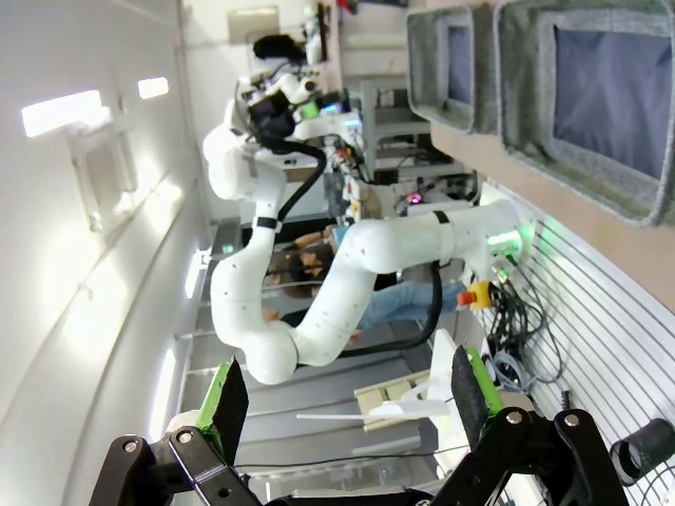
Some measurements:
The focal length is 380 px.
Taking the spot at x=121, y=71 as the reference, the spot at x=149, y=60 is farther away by 0.7 metres.
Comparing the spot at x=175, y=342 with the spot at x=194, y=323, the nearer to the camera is the spot at x=175, y=342.
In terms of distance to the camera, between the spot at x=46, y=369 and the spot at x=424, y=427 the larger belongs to the spot at x=424, y=427.
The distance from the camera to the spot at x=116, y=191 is 2.6 metres.
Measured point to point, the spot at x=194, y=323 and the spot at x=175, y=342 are 0.6 metres apart.
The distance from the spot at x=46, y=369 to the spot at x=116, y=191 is 1.5 metres.
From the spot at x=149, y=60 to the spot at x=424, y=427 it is 4.5 metres.
